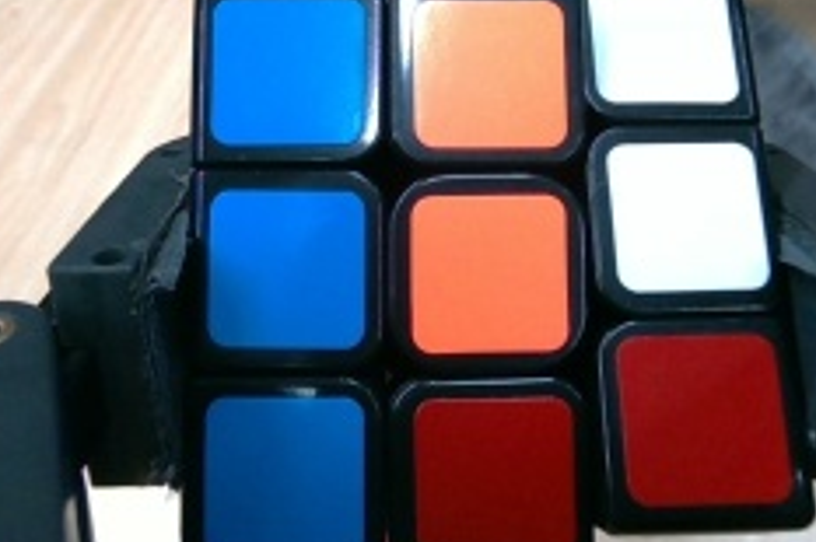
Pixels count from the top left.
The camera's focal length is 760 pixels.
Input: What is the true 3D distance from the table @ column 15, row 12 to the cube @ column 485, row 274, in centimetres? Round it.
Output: Best guess: 36cm.
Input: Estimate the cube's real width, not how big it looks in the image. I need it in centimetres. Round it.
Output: Best guess: 2cm.
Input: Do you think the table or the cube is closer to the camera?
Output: the cube
